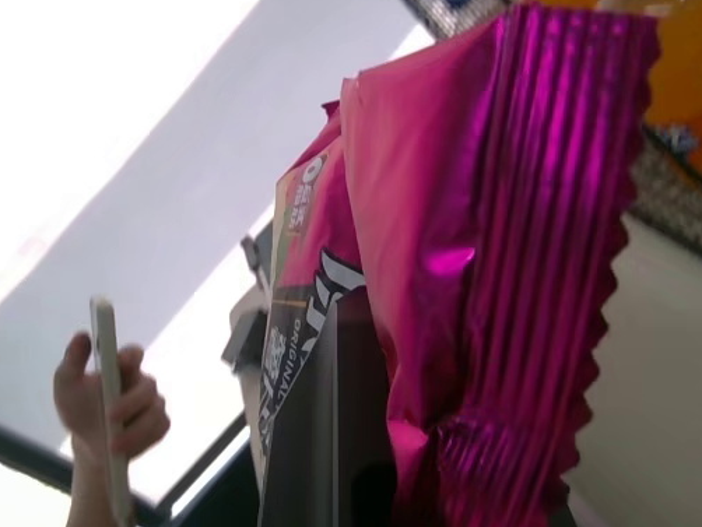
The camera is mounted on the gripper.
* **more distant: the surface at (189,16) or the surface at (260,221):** surface at (260,221)
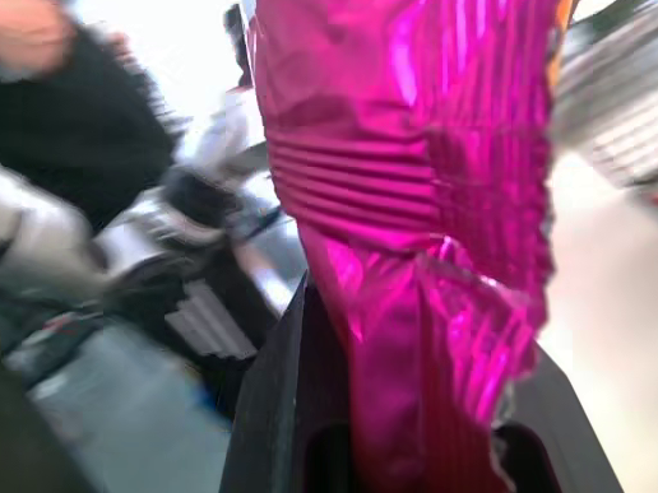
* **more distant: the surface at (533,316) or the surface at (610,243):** surface at (610,243)
